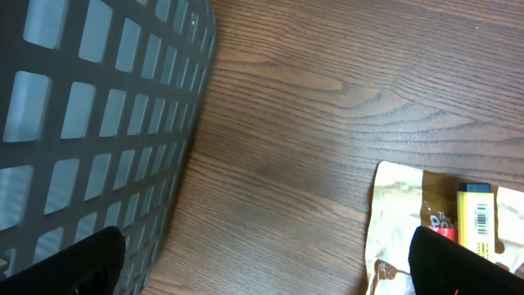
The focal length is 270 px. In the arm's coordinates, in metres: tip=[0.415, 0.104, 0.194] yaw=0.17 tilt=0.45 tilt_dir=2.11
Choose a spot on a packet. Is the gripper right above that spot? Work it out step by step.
Packet: at (413, 203)
Spot straight below the gripper: (294, 173)
Error right in the image ≈ 0.116 m
Error up in the image ≈ -0.024 m
Image right, in the arm's axes = (cos(yaw), sin(yaw)) = (cos(0.17), sin(0.17)) = (0.986, 0.169)
Image up, in the arm's axes = (-sin(yaw), cos(yaw)) = (-0.169, 0.986)
Move = error right × image right + error up × image up = 0.116 × (0.986, 0.169) + (-0.024) × (-0.169, 0.986) = (0.118, -0.004) m
Goal = tip + move = (0.415, 0.104) + (0.118, -0.004) = (0.533, 0.100) m
Length of the move = √(0.118² + (-0.004)²) = 0.118 m
Lined up (within 0.02 m)? 0.118 ≥ 0.02, so no
